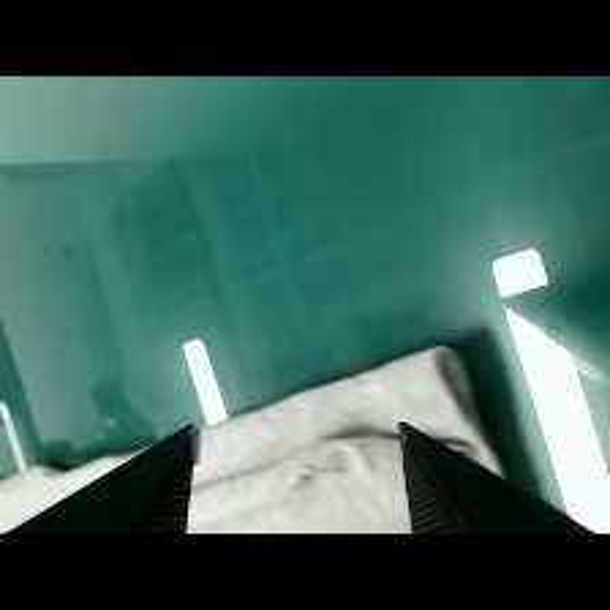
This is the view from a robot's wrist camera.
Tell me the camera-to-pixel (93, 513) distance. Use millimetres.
About 117 mm.
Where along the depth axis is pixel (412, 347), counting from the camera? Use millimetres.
About 234 mm.
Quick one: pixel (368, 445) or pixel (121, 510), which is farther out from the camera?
Pixel (368, 445).
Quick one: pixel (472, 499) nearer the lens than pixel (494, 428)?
Yes.
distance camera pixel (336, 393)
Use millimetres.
About 255 mm.
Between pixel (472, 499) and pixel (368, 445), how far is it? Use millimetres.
About 131 mm.
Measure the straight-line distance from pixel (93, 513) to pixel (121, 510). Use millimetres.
About 5 mm.
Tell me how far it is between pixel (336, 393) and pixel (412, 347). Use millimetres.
About 38 mm.
